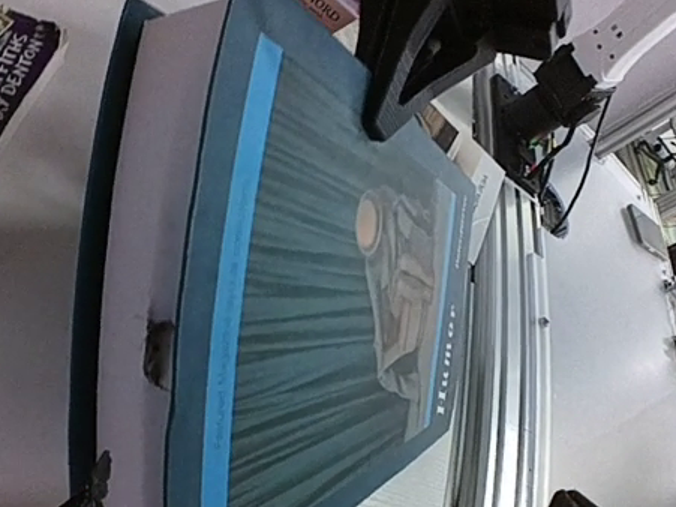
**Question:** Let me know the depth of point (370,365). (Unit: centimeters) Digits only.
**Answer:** 19.8

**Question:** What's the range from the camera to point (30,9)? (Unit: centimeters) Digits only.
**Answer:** 31.1

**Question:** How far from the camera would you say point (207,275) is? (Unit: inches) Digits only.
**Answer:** 4.4

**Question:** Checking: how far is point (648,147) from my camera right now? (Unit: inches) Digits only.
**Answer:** 169.8

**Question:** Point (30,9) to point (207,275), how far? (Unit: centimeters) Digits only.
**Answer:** 34.4

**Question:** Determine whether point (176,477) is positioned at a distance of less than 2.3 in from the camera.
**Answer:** No

